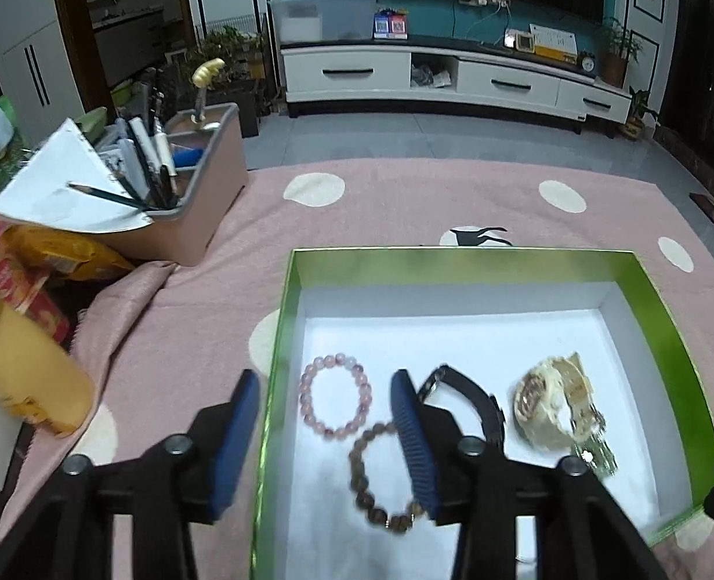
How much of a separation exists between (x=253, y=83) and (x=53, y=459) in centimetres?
168.9

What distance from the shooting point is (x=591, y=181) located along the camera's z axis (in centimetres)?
43.6

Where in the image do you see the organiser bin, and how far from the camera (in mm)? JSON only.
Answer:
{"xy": [202, 197], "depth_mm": 310}

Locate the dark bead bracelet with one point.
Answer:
[384,478]

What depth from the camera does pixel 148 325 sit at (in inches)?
10.64

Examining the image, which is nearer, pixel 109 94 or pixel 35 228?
pixel 35 228

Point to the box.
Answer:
(671, 337)

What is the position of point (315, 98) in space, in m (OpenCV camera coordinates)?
(-0.186, -0.930, 1.546)

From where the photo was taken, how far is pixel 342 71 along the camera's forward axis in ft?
4.75

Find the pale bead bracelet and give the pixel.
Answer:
(335, 395)

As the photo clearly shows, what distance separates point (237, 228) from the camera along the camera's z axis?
0.35 m

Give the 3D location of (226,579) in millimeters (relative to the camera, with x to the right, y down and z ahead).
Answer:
(-71, 172, 148)

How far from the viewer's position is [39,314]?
0.22m

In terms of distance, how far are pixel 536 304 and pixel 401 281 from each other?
0.402 feet

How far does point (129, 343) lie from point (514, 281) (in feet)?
1.03

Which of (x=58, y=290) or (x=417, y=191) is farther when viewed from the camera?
(x=417, y=191)

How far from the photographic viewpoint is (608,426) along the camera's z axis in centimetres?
20.8

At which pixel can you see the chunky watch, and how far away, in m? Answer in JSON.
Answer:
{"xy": [552, 403], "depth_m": 0.186}

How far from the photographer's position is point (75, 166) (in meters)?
0.26

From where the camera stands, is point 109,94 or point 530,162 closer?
point 530,162

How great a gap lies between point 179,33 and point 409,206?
12.078 ft

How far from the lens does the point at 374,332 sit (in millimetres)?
268

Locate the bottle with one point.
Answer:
(15, 359)
